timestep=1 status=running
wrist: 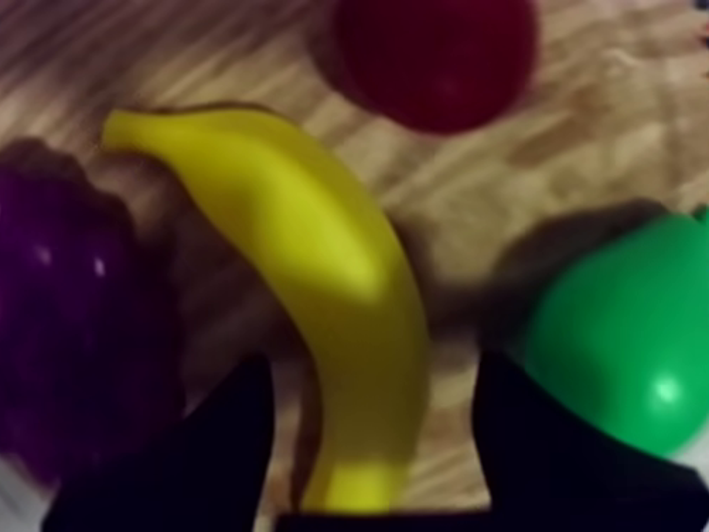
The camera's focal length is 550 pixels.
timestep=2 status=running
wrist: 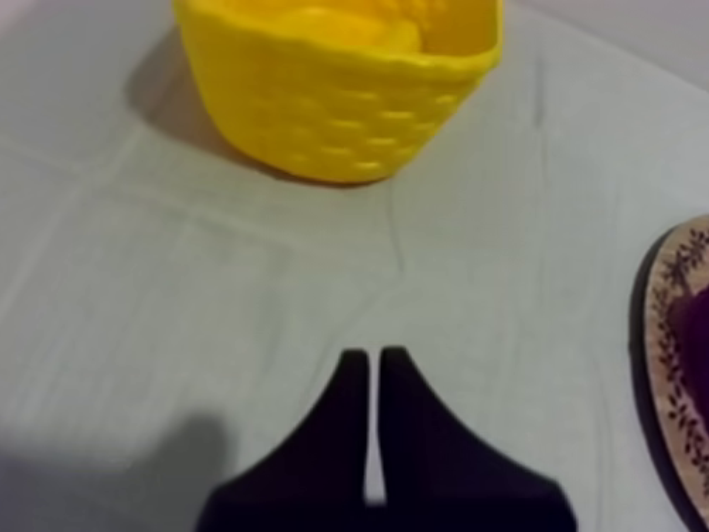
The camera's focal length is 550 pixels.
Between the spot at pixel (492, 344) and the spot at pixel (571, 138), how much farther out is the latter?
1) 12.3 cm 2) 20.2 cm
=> 1) 12.3 cm
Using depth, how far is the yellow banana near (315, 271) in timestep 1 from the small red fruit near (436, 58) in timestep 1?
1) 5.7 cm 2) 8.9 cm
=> 1) 5.7 cm
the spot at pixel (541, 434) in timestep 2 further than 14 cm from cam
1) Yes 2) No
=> 1) Yes
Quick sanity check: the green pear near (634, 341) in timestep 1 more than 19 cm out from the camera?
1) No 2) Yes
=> 1) No
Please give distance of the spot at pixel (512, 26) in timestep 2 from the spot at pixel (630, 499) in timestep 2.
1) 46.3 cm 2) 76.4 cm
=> 1) 46.3 cm
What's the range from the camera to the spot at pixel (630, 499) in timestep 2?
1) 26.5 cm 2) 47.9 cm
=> 1) 26.5 cm
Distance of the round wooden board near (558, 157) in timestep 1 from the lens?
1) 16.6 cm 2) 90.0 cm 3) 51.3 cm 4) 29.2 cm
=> 1) 16.6 cm
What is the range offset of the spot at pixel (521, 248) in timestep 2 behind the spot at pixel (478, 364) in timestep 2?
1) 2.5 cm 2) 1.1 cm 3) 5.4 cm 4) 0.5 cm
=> 3) 5.4 cm
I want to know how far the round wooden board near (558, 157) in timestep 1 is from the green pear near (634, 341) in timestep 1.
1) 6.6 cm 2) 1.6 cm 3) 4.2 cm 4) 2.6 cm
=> 1) 6.6 cm
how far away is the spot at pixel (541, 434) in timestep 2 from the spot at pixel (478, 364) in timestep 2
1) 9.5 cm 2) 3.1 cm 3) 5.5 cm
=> 3) 5.5 cm
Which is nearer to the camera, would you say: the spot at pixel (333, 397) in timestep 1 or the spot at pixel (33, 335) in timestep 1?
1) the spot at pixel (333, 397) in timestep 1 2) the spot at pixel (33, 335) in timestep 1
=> 2) the spot at pixel (33, 335) in timestep 1
